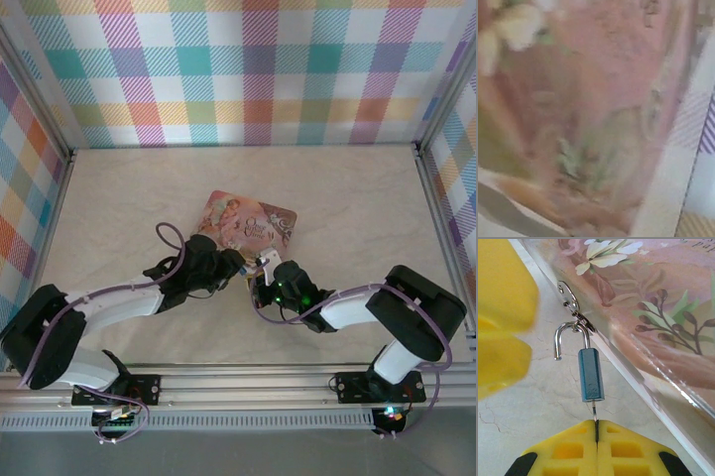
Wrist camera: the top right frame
<question>please estimate depth for the spot at pixel (528, 65)
(Unit: inches) No need to be exact.</question>
<answer>4 in from the camera.</answer>
<question>please estimate depth for the spot at pixel (495, 191)
(Unit: inches) No need to be exact.</question>
<answer>5 in from the camera.</answer>
<question>please estimate depth for the spot at pixel (691, 74)
(Unit: inches) No need to be exact.</question>
<answer>8 in from the camera.</answer>
<question>please estimate depth for the spot at pixel (549, 157)
(Unit: inches) No need to be exact.</question>
<answer>5 in from the camera.</answer>
<question>please estimate depth for the spot at pixel (626, 136)
(Unit: inches) No need to be exact.</question>
<answer>6 in from the camera.</answer>
